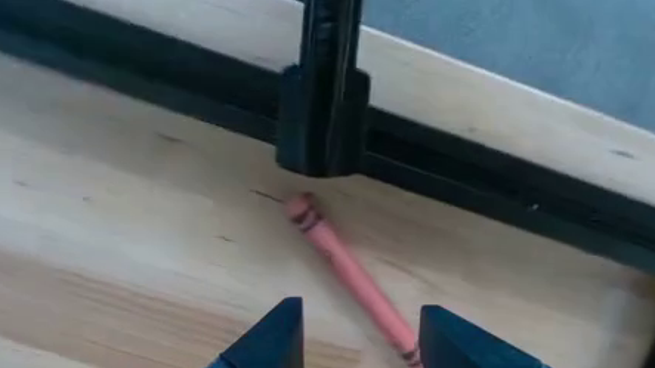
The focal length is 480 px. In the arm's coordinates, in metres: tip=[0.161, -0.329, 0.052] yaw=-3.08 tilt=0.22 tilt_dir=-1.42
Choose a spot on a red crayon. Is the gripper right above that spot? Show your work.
Red crayon: pixel (305, 215)
Going straight down, the gripper lands at: (362, 268)
Gap right in the image ≈ -0.019 m
Gap up in the image ≈ 0.019 m
Image right, in the arm's axes = (cos(yaw), sin(yaw)) = (cos(-3.08), sin(-3.08)) = (-0.998, -0.062)
Image up, in the arm's axes = (-sin(yaw), cos(yaw)) = (0.062, -0.998)
Move = gap right × image right + gap up × image up = -0.019 × (-0.998, -0.062) + 0.019 × (0.062, -0.998) = (0.020, -0.018) m
Target = tip + move = (0.161, -0.329) + (0.020, -0.018) = (0.181, -0.347) m
Length of the move = √(0.020² + (-0.018)²) = 0.027 m
Lined up (within 0.02 m)? 0.027 ≥ 0.02, so no
